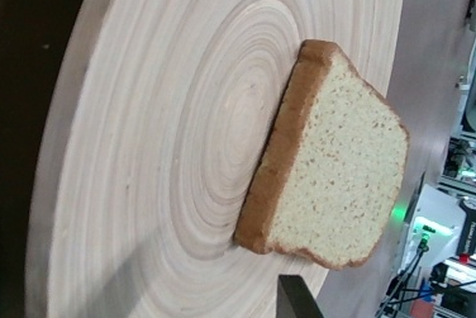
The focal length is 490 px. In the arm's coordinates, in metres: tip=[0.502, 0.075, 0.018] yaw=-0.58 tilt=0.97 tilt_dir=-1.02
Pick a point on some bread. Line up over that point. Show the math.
Bread: at (327, 180)
Going straight down, the gripper lands at: (132, 282)
Offset right in the image ≈ 0.145 m
Offset up in the image ≈ -0.034 m (measured parallel to the ground, though from here the point appears above the landing spot)
Image right, in the arm's axes = (cos(yaw), sin(yaw)) = (cos(-0.58), sin(-0.58)) = (0.836, -0.548)
Image up, in the arm's axes = (-sin(yaw), cos(yaw)) = (0.548, 0.836)
Move = offset right × image right + offset up × image up = 0.145 × (0.836, -0.548) + (-0.034) × (0.548, 0.836) = (0.103, -0.108) m
New position = tip + move = (0.502, 0.075) + (0.103, -0.108) = (0.605, -0.033) m
Length of the move = √(0.103² + (-0.108)²) = 0.149 m
Already lined up (within 0.02 m)? 0.149 ≥ 0.02, so no
